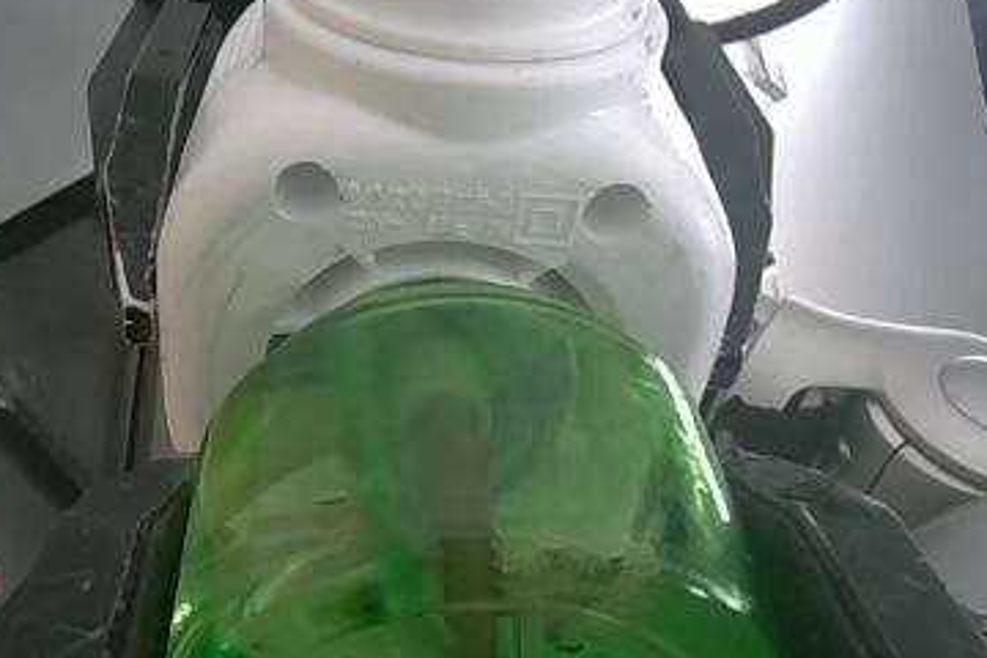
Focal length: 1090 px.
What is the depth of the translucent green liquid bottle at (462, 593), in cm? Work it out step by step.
Real size: about 3.9 cm
Edges: (184, 557), (766, 633)
Size in the image = sqrt((766 - 184)^2 + (633 - 557)^2) = 587 px
Distance from the camera = focal length * real size / size in the image = 1090 * 3.9 / 587 = 7.2 cm
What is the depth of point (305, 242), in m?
0.09
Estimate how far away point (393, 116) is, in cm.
8.8
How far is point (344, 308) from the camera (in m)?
0.08
